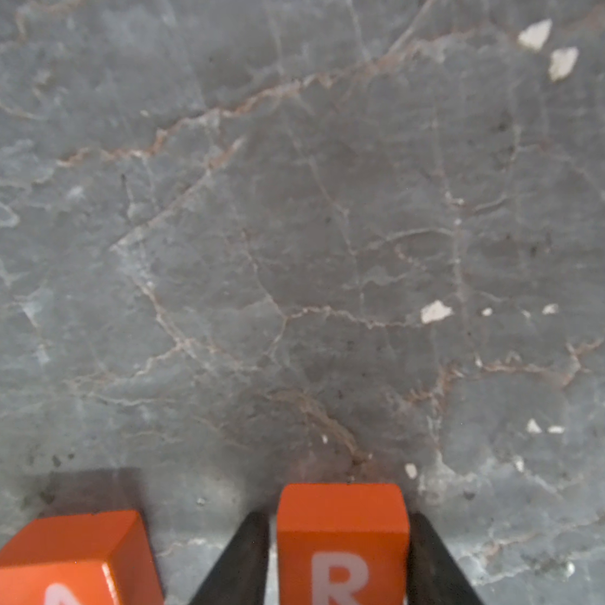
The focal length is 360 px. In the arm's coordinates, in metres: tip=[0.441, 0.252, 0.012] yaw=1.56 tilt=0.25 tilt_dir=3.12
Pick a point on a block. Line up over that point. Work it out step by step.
Block: at (343, 525)
Where the gripper would land: (343, 528)
Gap right in the image ≈ 0.000 m
Gap up in the image ≈ 0.012 m
Image right, in the arm's axes = (cos(yaw), sin(yaw)) = (cos(1.56), sin(1.56)) = (0.011, 1.000)
Image up, in the arm's axes = (-sin(yaw), cos(yaw)) = (-1.000, 0.011)
Move = gap right · image right + gap up · image up = 0.000 · (0.011, 1.000) + 0.012 · (-1.000, 0.011) = (-0.012, 0.000) m
Target = tip + move = (0.441, 0.252) + (-0.012, 0.000) = (0.429, 0.252) m
Distance to move = √((-0.012)² + 0.000²) = 0.012 m
Lined up before the move (within 0.02 m)? 0.012 < 0.02, so yes
